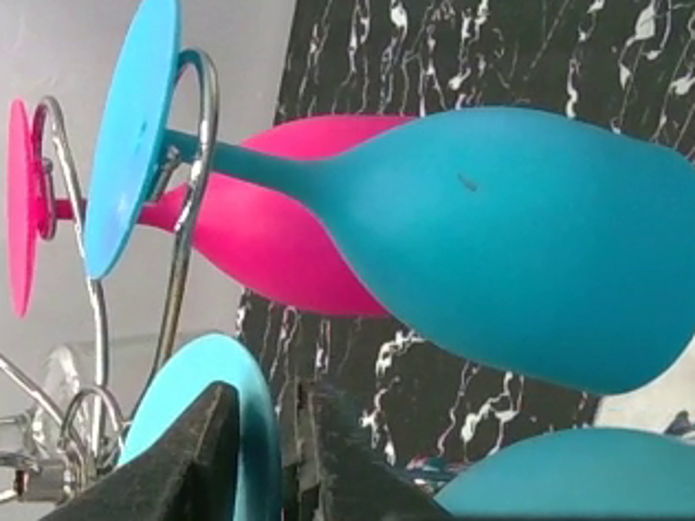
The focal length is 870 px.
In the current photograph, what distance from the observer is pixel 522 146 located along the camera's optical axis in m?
0.233

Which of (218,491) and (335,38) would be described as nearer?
(218,491)

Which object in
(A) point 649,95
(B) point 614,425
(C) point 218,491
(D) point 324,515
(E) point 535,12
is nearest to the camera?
(D) point 324,515

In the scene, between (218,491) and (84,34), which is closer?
(218,491)

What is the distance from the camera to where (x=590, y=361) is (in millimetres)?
252

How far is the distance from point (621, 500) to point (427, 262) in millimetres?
78

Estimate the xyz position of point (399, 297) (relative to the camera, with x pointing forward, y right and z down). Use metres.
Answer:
(0.245, 0.014, 0.011)

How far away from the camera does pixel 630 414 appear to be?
1.484 feet

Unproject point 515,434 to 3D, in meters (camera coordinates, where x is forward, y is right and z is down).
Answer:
(0.543, 0.105, 0.109)

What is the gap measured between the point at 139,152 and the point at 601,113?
38.5 centimetres

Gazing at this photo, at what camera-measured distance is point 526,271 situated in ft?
0.759

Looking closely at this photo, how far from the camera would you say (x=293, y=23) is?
0.844 meters

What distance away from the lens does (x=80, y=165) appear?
2.590ft

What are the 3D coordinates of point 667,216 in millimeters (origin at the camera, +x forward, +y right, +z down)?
(244, 89, -12)

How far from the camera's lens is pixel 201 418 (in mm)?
117

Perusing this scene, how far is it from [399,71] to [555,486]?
1.774 feet

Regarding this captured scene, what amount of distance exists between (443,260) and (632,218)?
54mm

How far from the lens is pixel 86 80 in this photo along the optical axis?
0.781 metres

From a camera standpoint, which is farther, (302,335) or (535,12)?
(302,335)

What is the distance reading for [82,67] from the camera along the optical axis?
776 millimetres

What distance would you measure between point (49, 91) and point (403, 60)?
1.045 feet

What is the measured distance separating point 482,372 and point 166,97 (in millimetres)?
427

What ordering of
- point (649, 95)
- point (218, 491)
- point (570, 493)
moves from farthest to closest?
point (649, 95) → point (570, 493) → point (218, 491)
